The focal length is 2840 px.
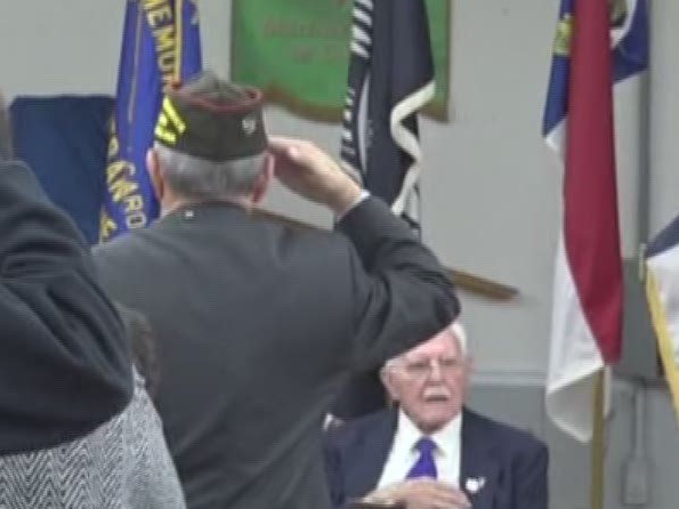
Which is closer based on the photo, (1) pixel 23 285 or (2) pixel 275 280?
(1) pixel 23 285

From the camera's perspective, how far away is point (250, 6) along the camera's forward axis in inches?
355

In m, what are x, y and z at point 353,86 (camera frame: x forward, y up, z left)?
(6.97, 0.41, -0.03)

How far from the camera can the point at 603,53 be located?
22.2 ft

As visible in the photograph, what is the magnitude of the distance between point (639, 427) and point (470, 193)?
2.98 ft

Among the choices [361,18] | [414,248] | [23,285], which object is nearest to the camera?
[23,285]

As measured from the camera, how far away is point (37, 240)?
1874mm

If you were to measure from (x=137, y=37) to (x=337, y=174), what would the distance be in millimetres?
3494

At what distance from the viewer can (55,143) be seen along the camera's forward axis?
29.6 feet

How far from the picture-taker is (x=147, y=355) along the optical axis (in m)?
2.73

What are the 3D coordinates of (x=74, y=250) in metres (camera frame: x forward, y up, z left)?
(1.89, 0.00, 0.18)

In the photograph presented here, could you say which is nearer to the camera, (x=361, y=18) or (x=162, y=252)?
(x=162, y=252)

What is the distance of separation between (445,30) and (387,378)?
306 centimetres

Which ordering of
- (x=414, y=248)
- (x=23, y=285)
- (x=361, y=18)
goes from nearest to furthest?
(x=23, y=285)
(x=414, y=248)
(x=361, y=18)

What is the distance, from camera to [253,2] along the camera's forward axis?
901 cm

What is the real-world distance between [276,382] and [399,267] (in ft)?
0.77

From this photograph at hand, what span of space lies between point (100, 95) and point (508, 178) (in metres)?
1.33

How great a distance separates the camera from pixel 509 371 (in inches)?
349

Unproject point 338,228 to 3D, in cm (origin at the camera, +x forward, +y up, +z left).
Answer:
(380, 3, 0)

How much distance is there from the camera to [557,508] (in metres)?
8.68

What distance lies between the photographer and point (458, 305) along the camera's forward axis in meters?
3.76

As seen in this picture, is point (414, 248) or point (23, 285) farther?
point (414, 248)

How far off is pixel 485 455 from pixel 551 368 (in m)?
1.04
